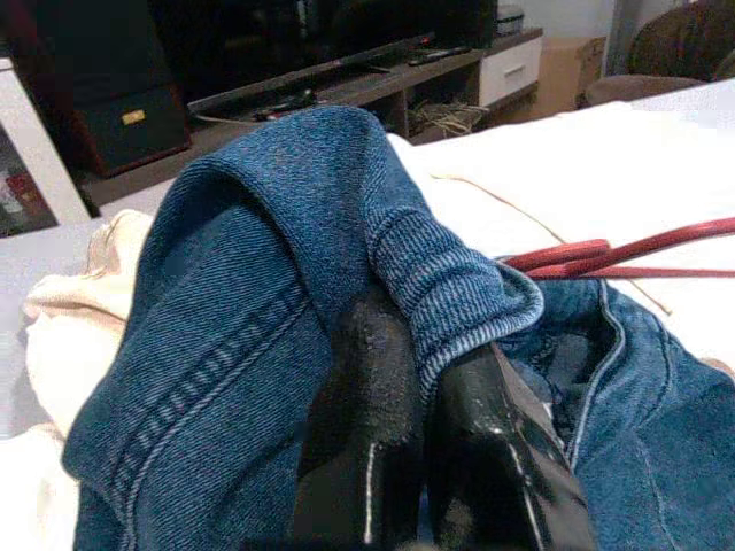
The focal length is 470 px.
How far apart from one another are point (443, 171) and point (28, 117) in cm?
91.9

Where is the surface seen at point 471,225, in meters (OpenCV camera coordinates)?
(0.099, -0.050, 0.459)

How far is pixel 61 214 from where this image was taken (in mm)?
1055

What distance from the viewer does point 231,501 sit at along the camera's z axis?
9.1cm

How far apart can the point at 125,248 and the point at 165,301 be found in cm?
39.7

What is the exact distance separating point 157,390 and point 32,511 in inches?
10.34

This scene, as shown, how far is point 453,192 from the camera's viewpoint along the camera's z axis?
0.51 m

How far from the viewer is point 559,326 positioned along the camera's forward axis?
0.629ft

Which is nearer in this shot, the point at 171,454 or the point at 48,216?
the point at 171,454

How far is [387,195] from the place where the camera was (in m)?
0.10

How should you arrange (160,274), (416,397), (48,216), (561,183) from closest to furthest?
(416,397) < (160,274) < (561,183) < (48,216)

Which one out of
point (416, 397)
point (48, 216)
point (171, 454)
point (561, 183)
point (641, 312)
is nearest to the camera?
point (416, 397)

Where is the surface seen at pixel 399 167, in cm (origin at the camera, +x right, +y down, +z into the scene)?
(0.6, -2.5, 10.8)

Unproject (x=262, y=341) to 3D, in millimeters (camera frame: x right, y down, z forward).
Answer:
(-23, 14, 99)

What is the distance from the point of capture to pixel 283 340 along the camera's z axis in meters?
0.10

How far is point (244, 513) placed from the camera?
0.09 m

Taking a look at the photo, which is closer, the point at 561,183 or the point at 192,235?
the point at 192,235

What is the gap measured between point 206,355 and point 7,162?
4.057 ft

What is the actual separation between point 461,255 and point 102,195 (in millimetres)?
1257

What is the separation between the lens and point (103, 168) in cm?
113.9

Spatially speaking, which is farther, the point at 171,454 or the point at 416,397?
the point at 171,454

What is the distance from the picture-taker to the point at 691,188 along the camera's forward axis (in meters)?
0.53

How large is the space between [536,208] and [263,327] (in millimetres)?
414
